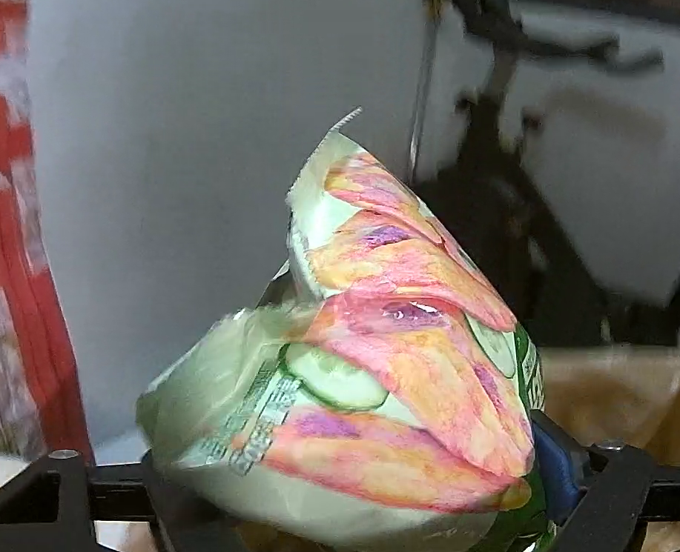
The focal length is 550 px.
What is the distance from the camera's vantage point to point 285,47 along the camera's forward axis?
1190 millimetres

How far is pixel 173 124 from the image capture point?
105.0cm

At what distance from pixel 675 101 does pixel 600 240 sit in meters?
0.41

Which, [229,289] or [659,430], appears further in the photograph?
[229,289]

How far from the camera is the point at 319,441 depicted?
0.272 ft

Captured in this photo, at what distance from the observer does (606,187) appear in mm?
1251

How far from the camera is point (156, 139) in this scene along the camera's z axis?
3.390ft

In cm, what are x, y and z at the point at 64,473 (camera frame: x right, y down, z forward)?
(-5.0, 3.4, 8.5)

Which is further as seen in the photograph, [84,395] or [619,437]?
[84,395]

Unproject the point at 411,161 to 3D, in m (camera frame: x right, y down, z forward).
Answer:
(0.208, -0.337, 1.602)

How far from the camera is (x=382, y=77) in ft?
4.70

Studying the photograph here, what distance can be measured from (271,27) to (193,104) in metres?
0.26

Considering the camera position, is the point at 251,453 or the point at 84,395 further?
the point at 84,395

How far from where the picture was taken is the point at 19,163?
0.59 m

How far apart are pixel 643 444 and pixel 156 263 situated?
3.359ft

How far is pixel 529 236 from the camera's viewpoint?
117.5cm

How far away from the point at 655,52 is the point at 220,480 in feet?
4.48

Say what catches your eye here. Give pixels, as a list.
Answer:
- green chip bag (387, 364)
